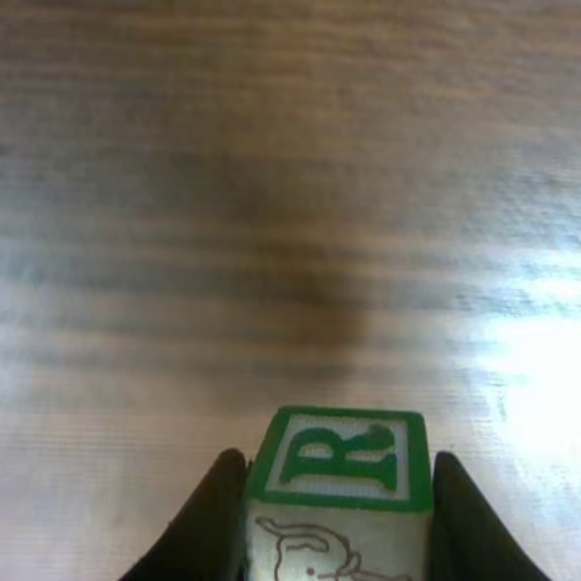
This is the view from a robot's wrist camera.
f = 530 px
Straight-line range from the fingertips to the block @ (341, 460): 0.014 m.
